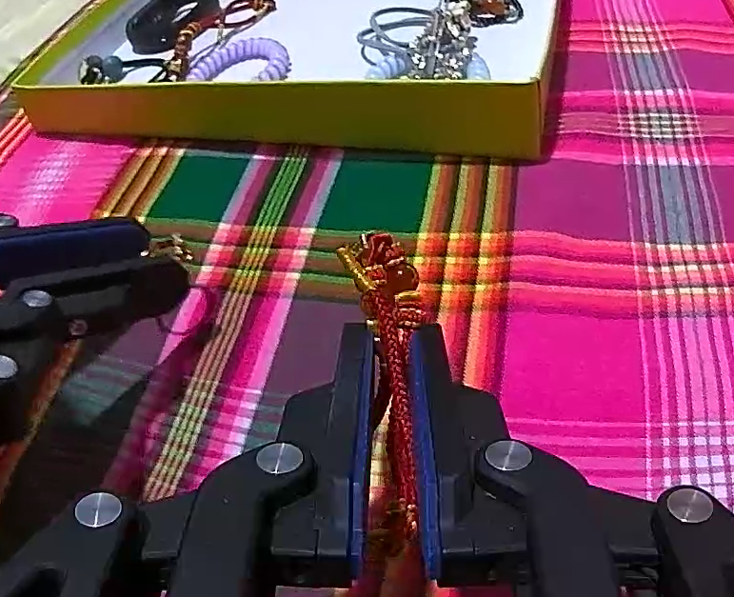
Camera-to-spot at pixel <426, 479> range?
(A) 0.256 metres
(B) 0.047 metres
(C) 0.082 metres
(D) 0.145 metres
(C)

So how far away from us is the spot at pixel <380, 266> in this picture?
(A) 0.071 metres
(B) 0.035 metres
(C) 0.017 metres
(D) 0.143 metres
(D)

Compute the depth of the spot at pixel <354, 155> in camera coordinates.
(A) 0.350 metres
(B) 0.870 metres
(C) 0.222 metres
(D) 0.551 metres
(C)

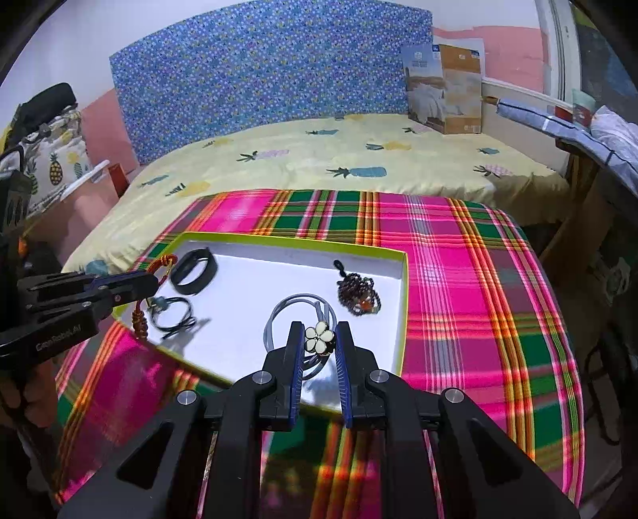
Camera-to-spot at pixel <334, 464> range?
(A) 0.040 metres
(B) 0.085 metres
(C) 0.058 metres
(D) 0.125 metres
(D)

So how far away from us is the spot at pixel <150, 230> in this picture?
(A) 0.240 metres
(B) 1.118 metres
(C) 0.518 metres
(C)

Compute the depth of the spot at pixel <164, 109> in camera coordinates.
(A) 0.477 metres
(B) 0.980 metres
(B)

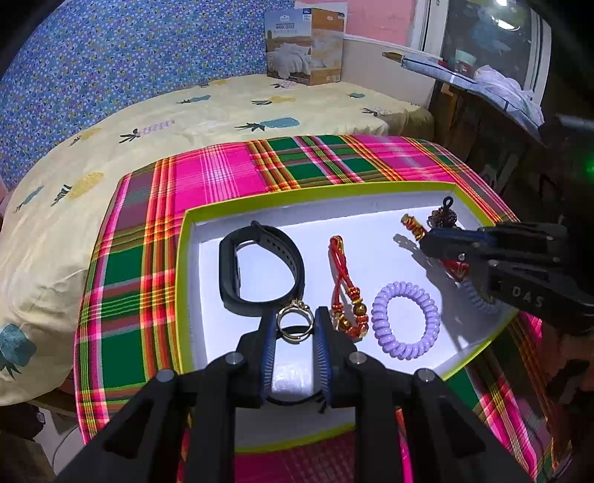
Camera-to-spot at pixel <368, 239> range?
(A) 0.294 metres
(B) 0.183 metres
(B)

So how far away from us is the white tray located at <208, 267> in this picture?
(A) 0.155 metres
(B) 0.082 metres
(A)

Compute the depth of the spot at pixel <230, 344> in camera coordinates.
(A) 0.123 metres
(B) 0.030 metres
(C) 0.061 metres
(A)

